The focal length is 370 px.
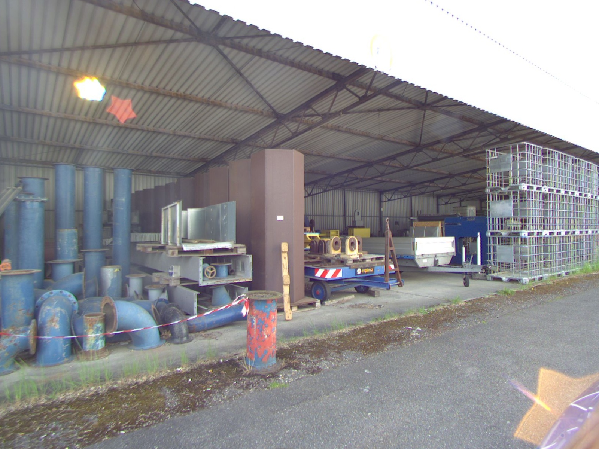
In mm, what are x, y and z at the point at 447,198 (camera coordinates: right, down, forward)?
(13165, -2195, 33630)

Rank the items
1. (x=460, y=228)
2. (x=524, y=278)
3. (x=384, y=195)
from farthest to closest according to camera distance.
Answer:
(x=384, y=195) → (x=460, y=228) → (x=524, y=278)

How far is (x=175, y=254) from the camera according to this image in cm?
546

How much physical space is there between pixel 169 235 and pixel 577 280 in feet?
33.5

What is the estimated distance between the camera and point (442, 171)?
74.3ft

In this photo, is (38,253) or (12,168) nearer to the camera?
(38,253)

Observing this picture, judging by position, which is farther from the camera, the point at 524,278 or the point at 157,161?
the point at 157,161

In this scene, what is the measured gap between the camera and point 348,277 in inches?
277

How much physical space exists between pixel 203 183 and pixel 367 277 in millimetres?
4262

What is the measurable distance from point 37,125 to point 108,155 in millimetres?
3511

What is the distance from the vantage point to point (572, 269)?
36.0 feet

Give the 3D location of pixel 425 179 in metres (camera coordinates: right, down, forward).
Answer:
(8.30, -2.87, 25.03)

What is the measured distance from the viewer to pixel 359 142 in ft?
52.8

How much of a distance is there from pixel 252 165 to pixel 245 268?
5.89 feet

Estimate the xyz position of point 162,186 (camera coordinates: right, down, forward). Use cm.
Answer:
(-410, -108, 1092)

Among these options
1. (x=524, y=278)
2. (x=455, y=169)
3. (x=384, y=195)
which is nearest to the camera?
(x=524, y=278)

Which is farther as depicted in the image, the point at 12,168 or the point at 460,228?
the point at 12,168

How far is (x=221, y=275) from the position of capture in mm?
5743

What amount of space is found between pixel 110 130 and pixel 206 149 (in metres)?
3.89

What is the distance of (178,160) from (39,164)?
5503 mm

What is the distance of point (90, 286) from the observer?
571cm

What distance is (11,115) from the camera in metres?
10.5

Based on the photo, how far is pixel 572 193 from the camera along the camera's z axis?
11711 millimetres
